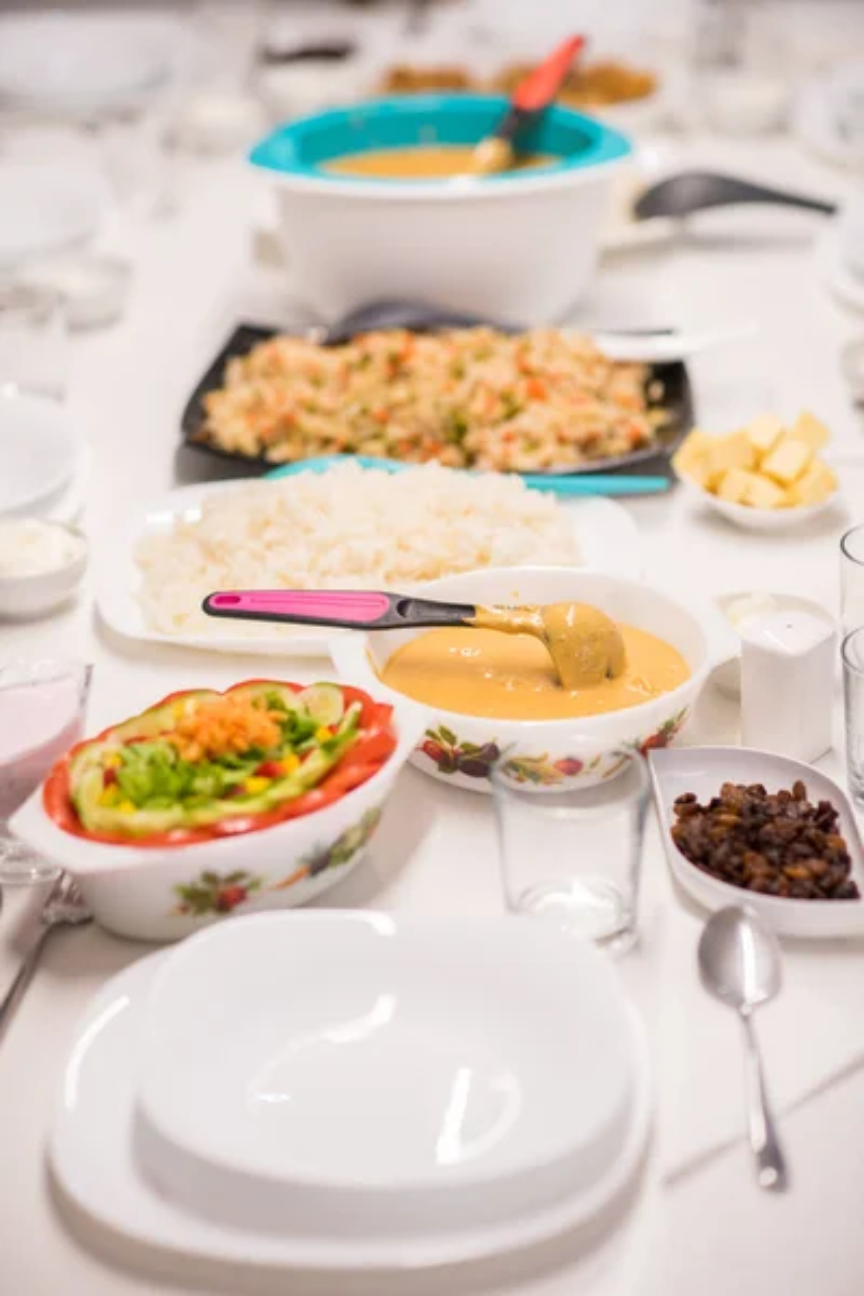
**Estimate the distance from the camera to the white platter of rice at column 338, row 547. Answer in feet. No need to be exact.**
5

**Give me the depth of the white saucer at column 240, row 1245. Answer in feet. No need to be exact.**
3

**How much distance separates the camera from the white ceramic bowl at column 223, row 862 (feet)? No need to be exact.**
4

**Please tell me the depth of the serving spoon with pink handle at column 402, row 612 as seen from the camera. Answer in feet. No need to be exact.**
4

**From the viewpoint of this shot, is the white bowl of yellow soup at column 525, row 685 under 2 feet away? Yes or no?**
No

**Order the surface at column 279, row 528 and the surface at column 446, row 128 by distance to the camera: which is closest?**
surface at column 279, row 528

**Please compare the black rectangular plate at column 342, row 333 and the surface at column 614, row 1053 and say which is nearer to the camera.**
surface at column 614, row 1053

